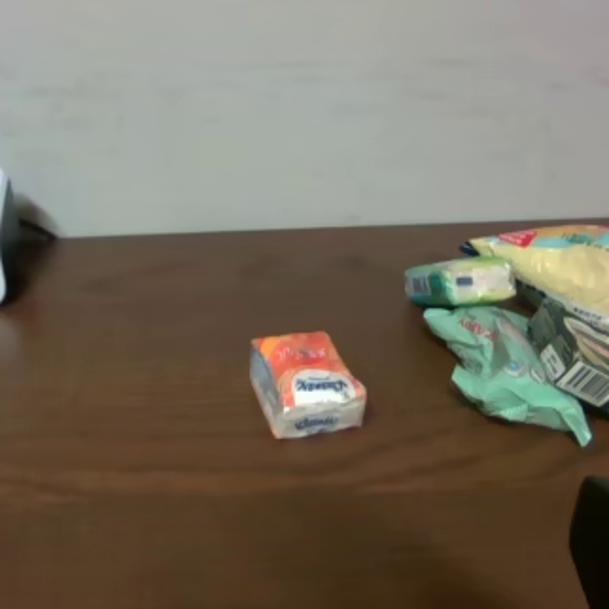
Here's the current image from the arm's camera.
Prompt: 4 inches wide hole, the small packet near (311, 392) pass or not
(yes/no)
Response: yes

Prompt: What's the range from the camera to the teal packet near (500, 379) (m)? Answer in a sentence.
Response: From the viewpoint of this photo, the teal packet near (500, 379) is 0.365 meters away.

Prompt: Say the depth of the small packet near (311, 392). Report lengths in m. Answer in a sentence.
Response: In camera coordinates, the small packet near (311, 392) has a depth of 0.352 meters.

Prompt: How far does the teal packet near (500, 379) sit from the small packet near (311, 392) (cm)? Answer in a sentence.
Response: Going straight from the small packet near (311, 392) to the teal packet near (500, 379) covers 11.6 centimeters.

